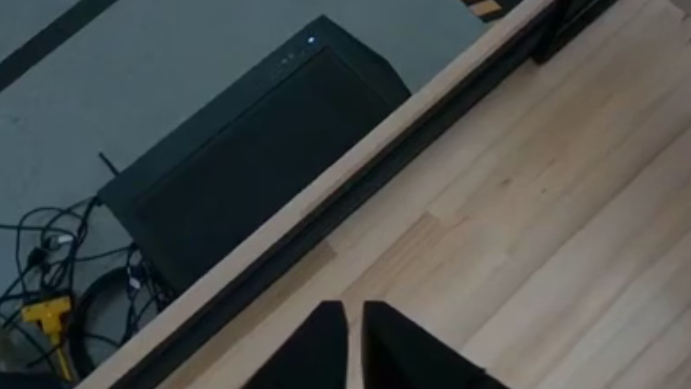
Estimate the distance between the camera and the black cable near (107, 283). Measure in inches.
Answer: 52.1 inches
